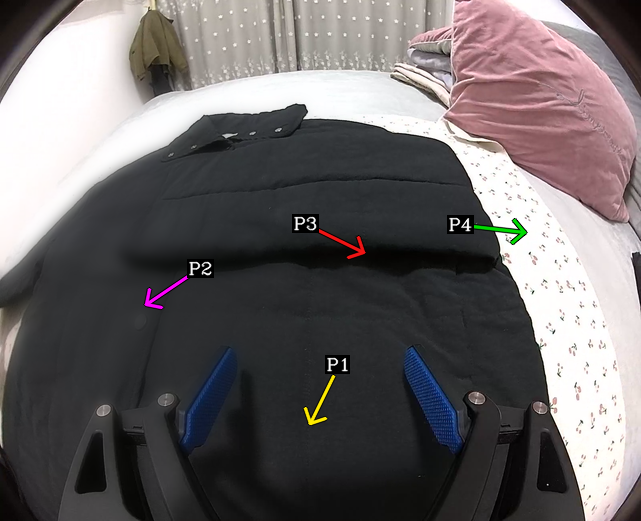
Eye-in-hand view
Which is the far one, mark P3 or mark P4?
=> Mark P4
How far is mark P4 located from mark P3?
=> 24.0cm
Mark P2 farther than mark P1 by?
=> 4.4cm
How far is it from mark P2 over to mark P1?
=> 15.1cm
